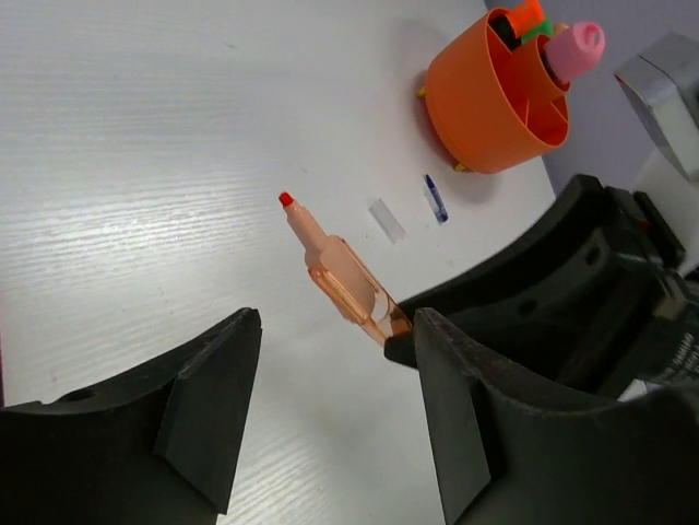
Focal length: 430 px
Query: how far r the fingers from the blue pen at (x=433, y=196)
(in centimeters) Roughly is fine.
Result: 31cm
